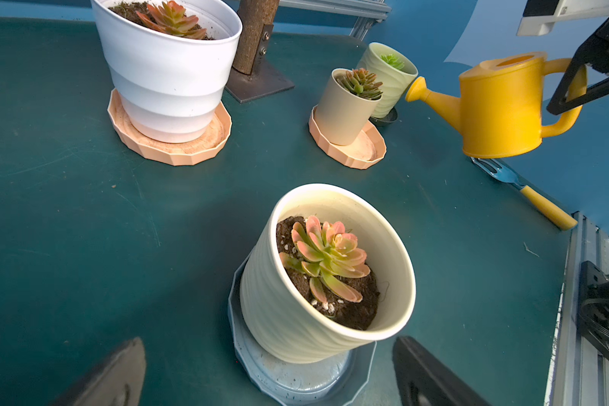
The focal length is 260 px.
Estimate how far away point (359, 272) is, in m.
0.174
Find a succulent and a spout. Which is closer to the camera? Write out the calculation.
Succulent: at (326, 246), depth ~ 17.4 cm
Spout: at (446, 104), depth ~ 42.3 cm
Comparison: 17.4 < 42.3
Closer to the camera: succulent
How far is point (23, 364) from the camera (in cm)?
15.7
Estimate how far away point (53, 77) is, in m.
0.291
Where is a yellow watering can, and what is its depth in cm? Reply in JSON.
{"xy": [494, 115], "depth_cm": 36.4}
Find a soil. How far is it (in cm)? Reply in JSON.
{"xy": [354, 315], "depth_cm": 17.1}
